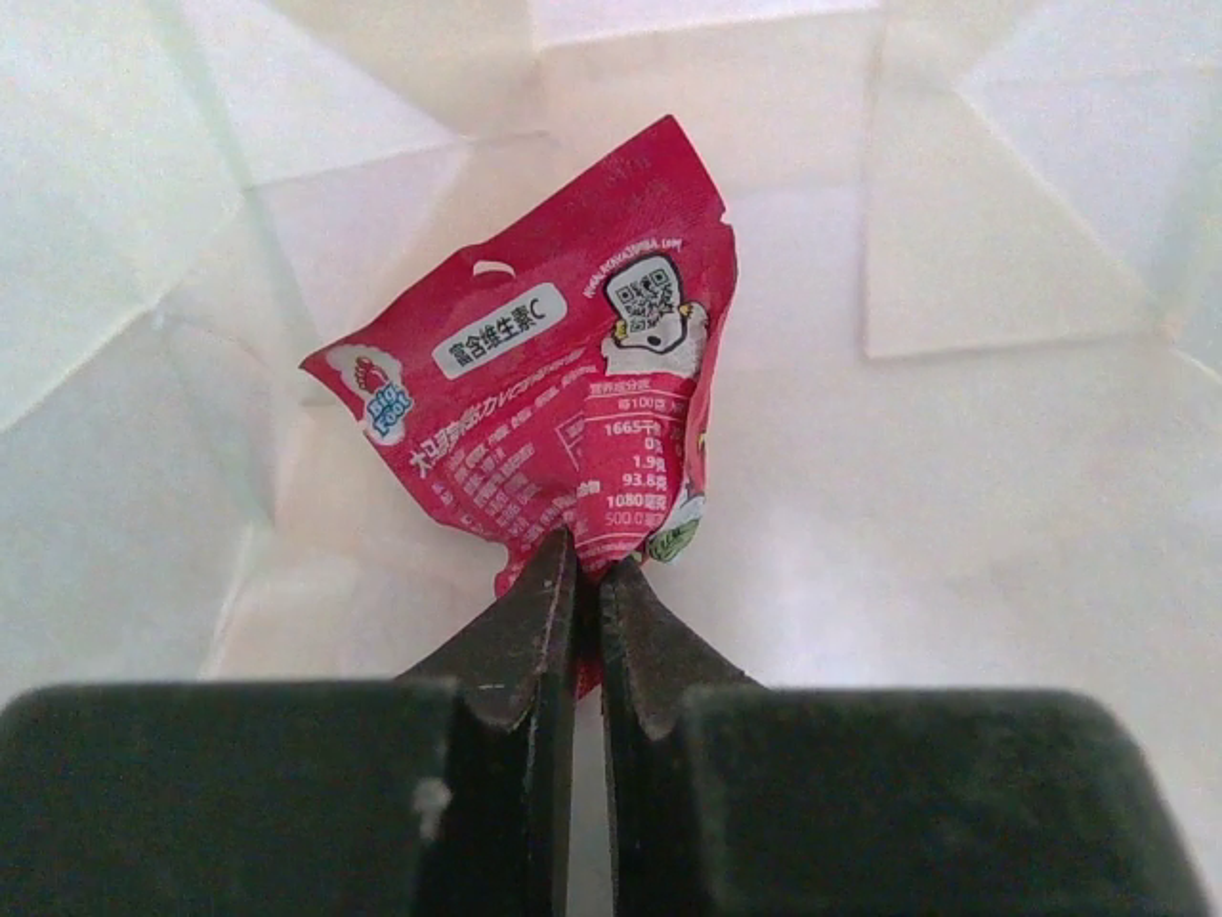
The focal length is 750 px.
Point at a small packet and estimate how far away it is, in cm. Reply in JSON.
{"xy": [527, 386], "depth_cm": 13.9}
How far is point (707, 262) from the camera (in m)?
0.129
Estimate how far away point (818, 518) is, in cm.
16.3
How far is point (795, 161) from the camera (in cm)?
19.4
